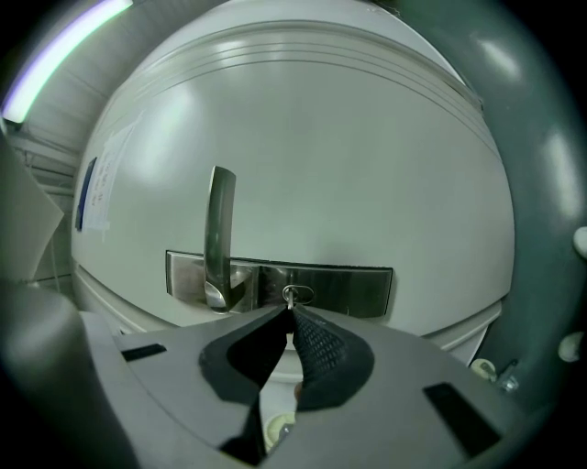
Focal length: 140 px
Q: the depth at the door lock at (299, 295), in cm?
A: 15.8 cm
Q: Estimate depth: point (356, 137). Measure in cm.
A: 17.6 cm
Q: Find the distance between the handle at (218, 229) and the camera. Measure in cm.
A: 10.7 cm
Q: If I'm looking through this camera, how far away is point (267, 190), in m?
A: 0.171 m
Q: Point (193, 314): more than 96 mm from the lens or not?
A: yes
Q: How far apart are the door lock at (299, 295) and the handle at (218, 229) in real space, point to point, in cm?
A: 11.5 cm
